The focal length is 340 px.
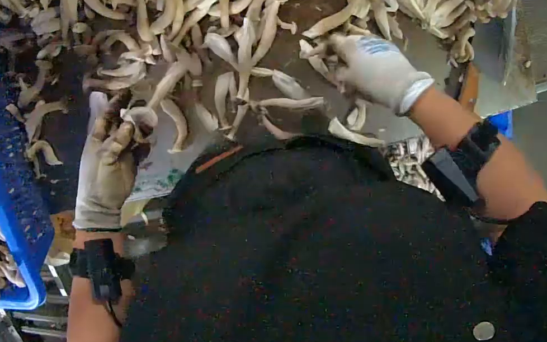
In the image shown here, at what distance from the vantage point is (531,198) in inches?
12.42

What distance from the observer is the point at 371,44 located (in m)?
0.381

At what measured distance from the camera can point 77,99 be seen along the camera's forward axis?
0.492m

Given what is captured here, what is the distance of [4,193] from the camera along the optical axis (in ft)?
1.331

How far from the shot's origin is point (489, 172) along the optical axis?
1.027ft

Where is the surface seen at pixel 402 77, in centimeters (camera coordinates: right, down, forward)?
(14.7, -9.9, 35.8)

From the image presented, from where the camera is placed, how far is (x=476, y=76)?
502mm

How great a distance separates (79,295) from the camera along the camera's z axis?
34.9 cm

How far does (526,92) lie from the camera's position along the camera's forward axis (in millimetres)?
532

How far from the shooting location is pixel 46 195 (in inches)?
21.32
